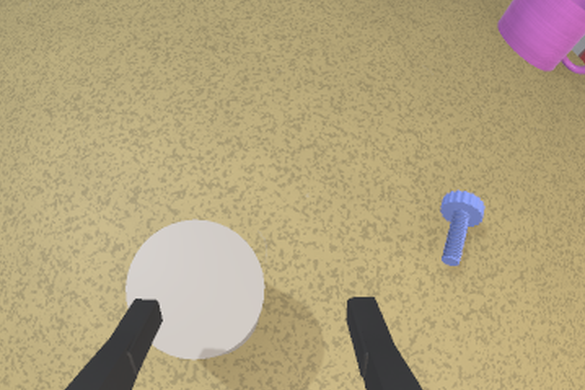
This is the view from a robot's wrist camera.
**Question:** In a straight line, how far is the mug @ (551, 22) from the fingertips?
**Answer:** 15.8 inches

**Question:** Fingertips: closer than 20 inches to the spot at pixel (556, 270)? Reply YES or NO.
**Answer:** YES

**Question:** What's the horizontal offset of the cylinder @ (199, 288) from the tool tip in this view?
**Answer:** 0.9 inches left

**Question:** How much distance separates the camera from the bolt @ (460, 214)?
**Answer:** 7.8 inches

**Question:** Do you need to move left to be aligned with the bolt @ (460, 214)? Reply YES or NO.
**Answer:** NO

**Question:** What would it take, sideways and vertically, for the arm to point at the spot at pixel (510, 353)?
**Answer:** 6.3 inches right, 3.5 inches down

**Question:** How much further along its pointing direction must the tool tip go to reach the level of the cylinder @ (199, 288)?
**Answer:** 1.2 inches

